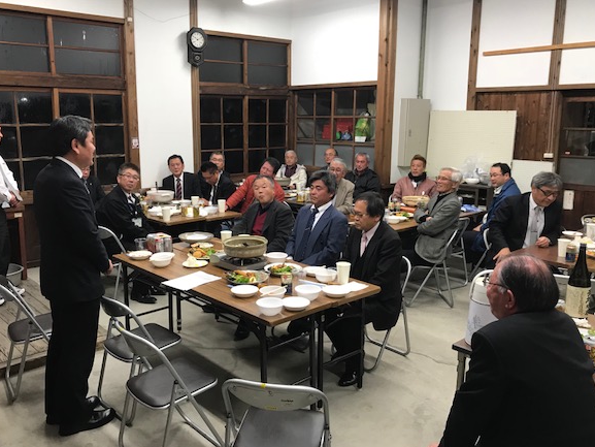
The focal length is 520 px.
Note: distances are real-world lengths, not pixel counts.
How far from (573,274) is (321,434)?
1.56 meters

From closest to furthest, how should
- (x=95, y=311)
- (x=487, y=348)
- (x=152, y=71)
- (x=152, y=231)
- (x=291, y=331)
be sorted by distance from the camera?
(x=487, y=348) → (x=95, y=311) → (x=291, y=331) → (x=152, y=231) → (x=152, y=71)

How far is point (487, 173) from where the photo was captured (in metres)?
6.81

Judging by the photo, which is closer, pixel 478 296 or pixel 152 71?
pixel 478 296

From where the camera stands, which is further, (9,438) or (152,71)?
(152,71)

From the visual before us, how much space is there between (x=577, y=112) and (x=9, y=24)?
6731 mm

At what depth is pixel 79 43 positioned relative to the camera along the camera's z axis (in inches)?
242

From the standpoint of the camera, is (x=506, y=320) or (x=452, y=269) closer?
(x=506, y=320)

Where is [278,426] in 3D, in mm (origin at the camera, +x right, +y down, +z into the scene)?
(-79, 860, 2201)

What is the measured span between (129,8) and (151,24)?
340 millimetres

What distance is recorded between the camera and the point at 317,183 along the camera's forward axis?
12.8ft

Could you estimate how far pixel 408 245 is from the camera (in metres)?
5.37

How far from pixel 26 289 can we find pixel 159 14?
3.91 meters

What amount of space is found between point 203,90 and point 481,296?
603 cm

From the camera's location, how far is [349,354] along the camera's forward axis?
3.33 metres

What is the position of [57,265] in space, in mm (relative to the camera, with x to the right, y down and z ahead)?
(-1238, 218, 2639)

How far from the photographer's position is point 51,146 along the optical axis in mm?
2583

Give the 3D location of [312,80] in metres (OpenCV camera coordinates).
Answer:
(0.25, -2.28, 8.20)

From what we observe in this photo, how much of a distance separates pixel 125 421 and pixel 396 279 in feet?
5.99

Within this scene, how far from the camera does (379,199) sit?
3.45m

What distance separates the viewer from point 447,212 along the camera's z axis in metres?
4.76

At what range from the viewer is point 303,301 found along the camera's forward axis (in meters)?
2.81

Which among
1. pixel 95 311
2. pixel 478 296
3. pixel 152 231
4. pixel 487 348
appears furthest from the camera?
pixel 152 231
